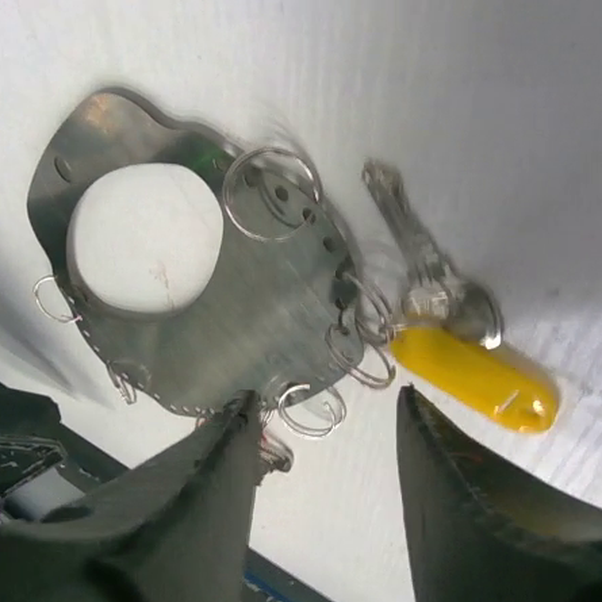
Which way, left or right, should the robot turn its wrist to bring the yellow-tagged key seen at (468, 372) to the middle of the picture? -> right
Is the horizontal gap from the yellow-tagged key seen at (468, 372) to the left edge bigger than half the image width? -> yes
